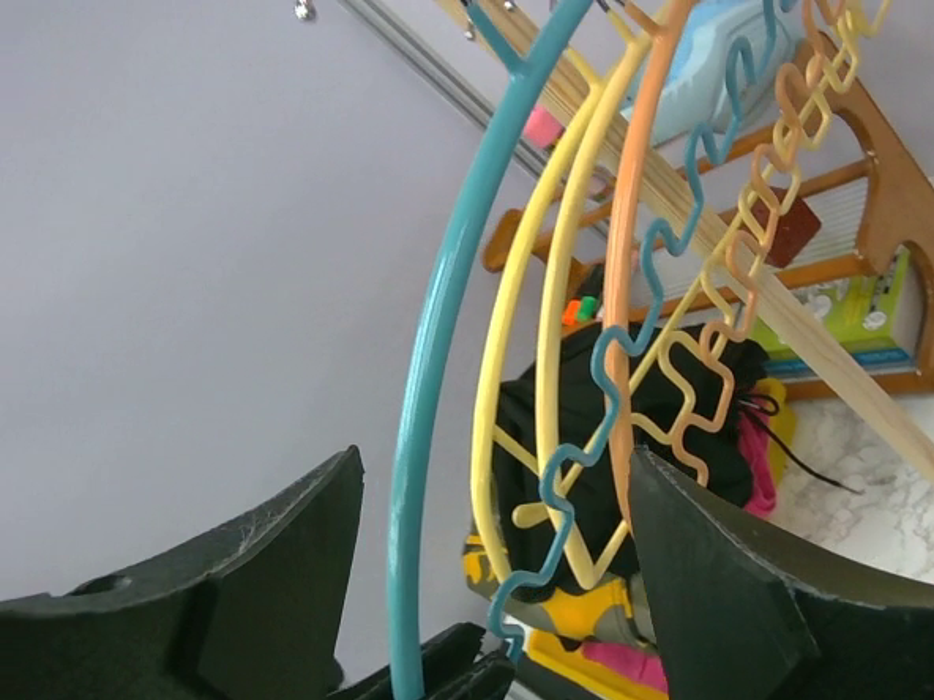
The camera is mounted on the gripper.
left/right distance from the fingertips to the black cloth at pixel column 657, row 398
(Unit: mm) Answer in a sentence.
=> Seen from the wrist camera, the black cloth at pixel column 657, row 398 is offset from the fingertips by 132 mm right.
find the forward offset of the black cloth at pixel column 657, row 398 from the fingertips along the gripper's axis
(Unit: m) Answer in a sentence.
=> The approach-axis offset between the TCP and the black cloth at pixel column 657, row 398 is 0.239 m.
